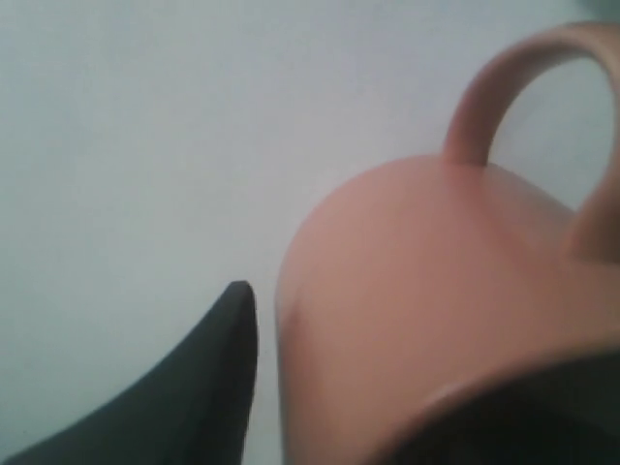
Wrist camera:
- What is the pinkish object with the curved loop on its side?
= It is a mug with a handle.
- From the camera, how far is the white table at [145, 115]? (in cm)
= 13.0
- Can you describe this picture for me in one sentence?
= A blurry close-up shows a pink mug lying on its side on a plain pale surface, with dark gripper fingers at the bottom edge.
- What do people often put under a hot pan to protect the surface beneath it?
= A trivet
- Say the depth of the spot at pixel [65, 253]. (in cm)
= 13.8
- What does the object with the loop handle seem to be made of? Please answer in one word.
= Ceramic
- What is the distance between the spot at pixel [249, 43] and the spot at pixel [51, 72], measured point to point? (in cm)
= 5.2
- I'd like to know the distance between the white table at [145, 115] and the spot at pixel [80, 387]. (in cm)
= 8.6
